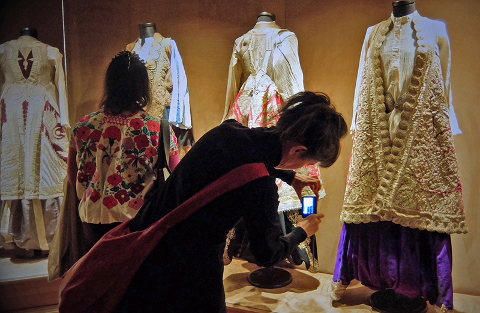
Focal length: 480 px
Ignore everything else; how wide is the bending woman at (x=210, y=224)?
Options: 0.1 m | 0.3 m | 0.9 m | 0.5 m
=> 0.5 m
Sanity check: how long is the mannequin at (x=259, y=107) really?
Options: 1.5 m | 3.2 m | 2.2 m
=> 1.5 m
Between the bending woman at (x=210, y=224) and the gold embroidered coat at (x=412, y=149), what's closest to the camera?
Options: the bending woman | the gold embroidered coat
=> the bending woman
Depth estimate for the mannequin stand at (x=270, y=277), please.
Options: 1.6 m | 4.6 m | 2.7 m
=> 2.7 m
